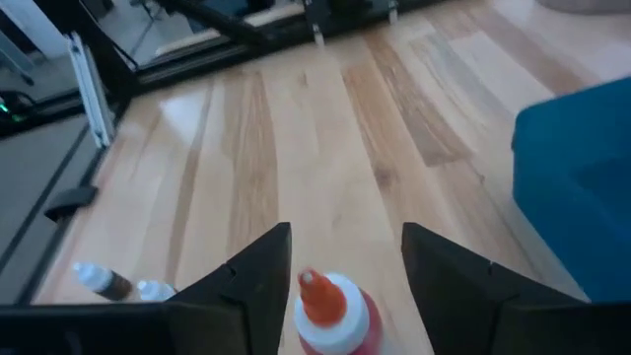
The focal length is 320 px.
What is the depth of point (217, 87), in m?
0.457
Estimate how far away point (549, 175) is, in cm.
16.8
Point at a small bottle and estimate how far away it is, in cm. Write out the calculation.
Pixel: (100, 279)
Edges: (73, 266), (128, 294)
Size in pixels = sqrt((128 - 73)^2 + (294 - 266)^2) = 62 px
Actual size: about 4.7 cm
Depth = focal length * actual size / size in pixels = 320 * 4.7 / 62 = 24.3 cm
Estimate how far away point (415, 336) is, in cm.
18.9
